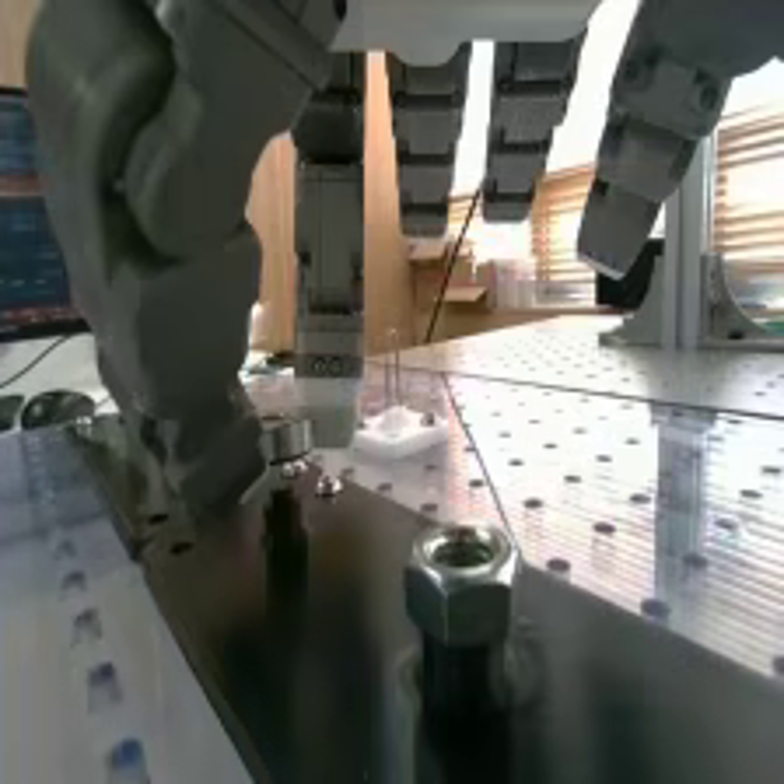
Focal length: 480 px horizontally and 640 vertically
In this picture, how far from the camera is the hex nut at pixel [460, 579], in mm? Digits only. 76
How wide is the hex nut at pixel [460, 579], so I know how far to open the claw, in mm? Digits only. 17
